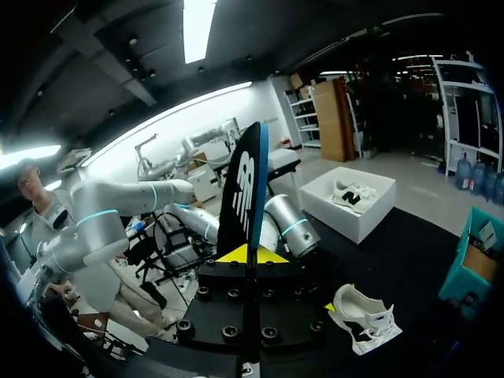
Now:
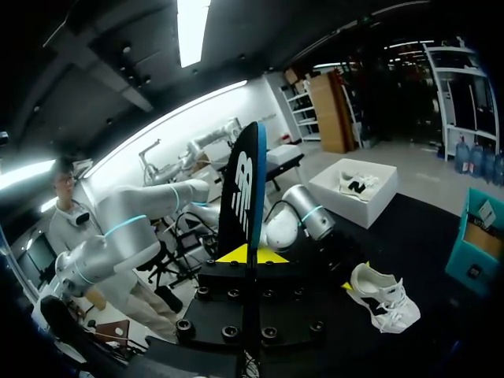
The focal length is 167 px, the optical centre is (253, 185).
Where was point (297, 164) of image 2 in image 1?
[293, 170]
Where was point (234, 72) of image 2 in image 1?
[239, 73]
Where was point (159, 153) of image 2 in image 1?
[155, 148]
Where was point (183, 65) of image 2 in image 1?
[187, 62]
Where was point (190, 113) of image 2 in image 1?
[192, 110]
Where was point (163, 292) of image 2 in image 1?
[149, 288]
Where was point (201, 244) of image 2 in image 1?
[189, 243]
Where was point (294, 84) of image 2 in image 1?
[298, 89]
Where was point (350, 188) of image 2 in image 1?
[343, 198]
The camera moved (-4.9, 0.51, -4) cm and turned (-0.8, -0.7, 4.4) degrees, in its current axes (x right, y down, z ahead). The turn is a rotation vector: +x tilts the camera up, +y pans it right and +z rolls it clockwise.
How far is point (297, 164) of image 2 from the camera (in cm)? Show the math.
Match in image 1: (293, 170)
Lens distortion: small
Corrected for the turn = (293, 170) rotated by (0.8, 0.7, -4.4) degrees = (294, 164)
Disparity in x = 294 - 297 = -3 px, too small to triangulate
Depth by eye ≈ 182.7 cm
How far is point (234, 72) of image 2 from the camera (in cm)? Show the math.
Match in image 1: (239, 73)
Lens distortion: too large to triangulate
Depth by eye ≈ 428.4 cm
